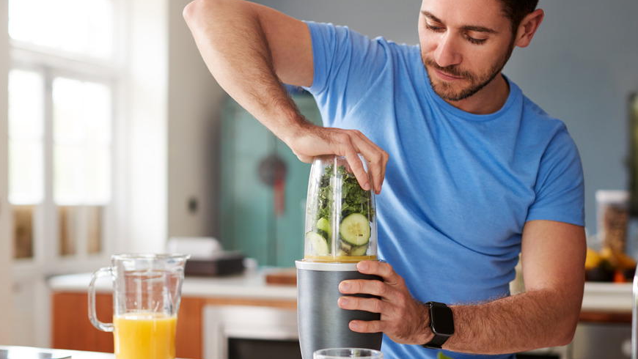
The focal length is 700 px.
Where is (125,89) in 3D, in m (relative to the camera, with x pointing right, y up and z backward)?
(-1.46, 0.69, -5.29)

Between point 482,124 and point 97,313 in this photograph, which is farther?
point 97,313

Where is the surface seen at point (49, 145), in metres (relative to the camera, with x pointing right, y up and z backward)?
(-1.71, 0.22, -4.44)

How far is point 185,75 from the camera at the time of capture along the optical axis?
18.1 ft

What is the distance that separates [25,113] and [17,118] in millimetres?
75

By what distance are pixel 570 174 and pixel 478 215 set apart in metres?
0.22

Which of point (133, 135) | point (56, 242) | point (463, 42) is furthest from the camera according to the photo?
point (133, 135)

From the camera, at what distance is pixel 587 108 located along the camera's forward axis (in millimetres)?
5260

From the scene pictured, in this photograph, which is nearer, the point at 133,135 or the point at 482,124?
the point at 482,124

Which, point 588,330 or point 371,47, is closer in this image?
point 371,47

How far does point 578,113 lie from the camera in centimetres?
527

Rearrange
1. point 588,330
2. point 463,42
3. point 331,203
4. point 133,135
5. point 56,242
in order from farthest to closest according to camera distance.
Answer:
point 133,135 > point 56,242 > point 588,330 > point 463,42 > point 331,203

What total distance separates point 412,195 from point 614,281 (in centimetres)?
179

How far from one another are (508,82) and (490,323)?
0.58 m

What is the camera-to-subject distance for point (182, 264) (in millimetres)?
1210

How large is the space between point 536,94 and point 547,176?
4179 millimetres

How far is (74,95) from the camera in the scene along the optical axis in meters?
4.73

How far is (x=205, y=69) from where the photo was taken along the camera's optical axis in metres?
5.83

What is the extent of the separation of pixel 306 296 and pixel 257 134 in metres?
4.46

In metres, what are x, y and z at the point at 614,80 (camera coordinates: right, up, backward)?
(2.22, 0.74, -5.20)

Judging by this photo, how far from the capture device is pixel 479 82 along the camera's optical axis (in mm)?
1347

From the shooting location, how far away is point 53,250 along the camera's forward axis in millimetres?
4482

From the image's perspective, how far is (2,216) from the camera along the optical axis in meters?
3.79
